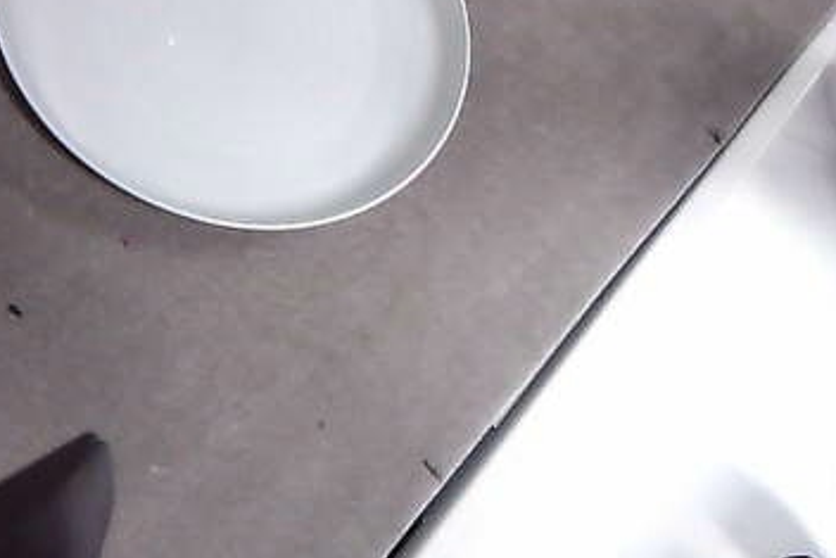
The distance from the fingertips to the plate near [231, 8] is 0.346m.
